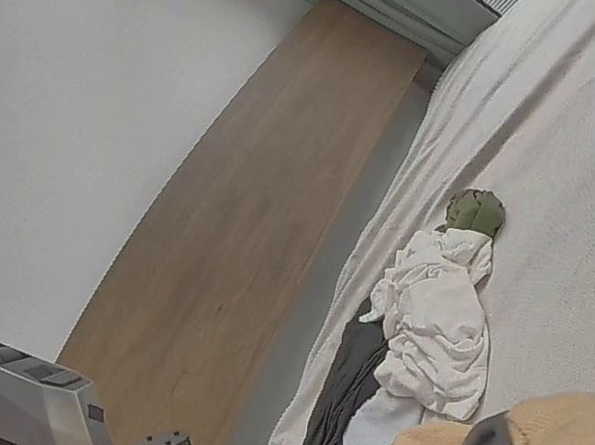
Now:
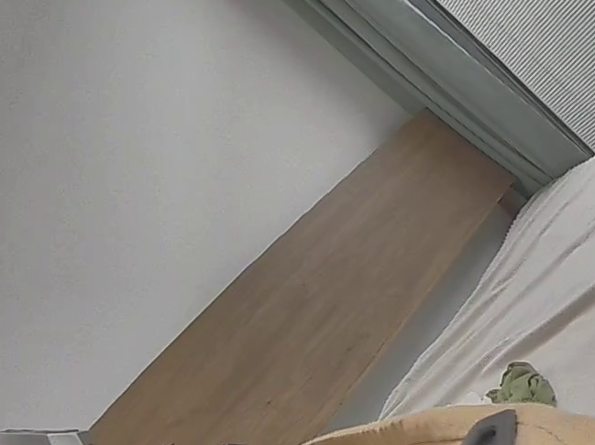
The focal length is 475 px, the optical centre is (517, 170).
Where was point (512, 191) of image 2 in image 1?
[426, 66]
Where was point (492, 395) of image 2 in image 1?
[441, 228]
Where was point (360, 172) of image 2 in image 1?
[269, 66]
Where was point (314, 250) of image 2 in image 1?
[236, 149]
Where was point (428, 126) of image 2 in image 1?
[332, 12]
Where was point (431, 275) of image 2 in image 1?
[359, 155]
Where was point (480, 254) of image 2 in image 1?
[405, 131]
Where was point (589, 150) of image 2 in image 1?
[496, 12]
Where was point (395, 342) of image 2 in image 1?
[335, 227]
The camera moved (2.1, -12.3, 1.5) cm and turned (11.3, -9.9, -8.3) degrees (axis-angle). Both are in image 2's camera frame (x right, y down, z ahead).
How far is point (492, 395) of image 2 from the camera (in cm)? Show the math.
Match in image 1: (441, 228)
Lens distortion: too large to triangulate
Depth by eye ≈ 69.6 cm
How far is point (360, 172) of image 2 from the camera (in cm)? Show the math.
Match in image 1: (269, 66)
Lens distortion: too large to triangulate
Depth by eye ≈ 135.1 cm
